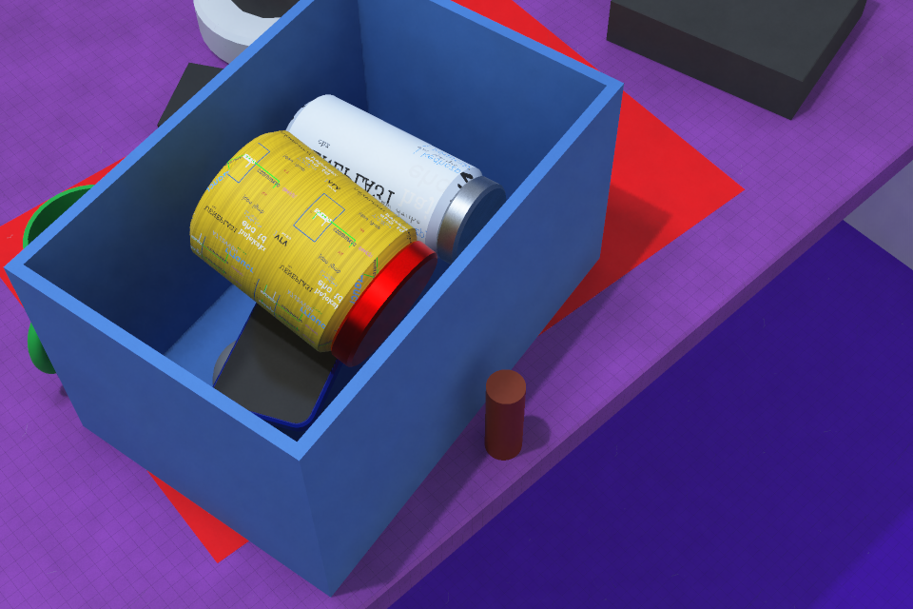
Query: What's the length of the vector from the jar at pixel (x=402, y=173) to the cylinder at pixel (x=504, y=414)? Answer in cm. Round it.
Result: 15 centimeters
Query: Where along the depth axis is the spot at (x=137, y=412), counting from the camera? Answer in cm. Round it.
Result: 72 centimeters
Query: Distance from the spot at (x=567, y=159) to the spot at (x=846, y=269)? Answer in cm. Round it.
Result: 138 centimeters
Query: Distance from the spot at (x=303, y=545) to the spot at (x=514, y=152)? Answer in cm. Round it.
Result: 30 centimeters
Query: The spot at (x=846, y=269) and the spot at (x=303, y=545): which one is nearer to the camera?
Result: the spot at (x=303, y=545)
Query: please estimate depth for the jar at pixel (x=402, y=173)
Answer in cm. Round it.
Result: 76 centimeters
